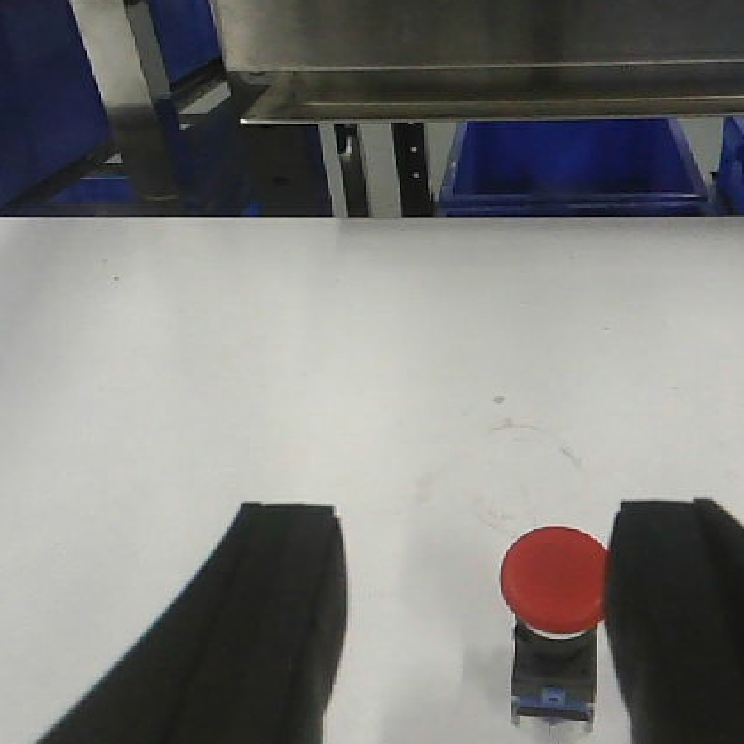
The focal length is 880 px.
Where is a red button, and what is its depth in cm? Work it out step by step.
Location: (554, 567)
Edges: (554, 528), (554, 633)
Span in pixels = 633 - 528 = 105 px
Physical span ≈ 3.6 cm
Distance from the camera = focal length × physical span / span in pixels = 880 × 3.6 / 105 = 30.2 cm
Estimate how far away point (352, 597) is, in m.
0.365
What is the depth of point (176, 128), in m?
0.674
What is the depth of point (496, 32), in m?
0.487
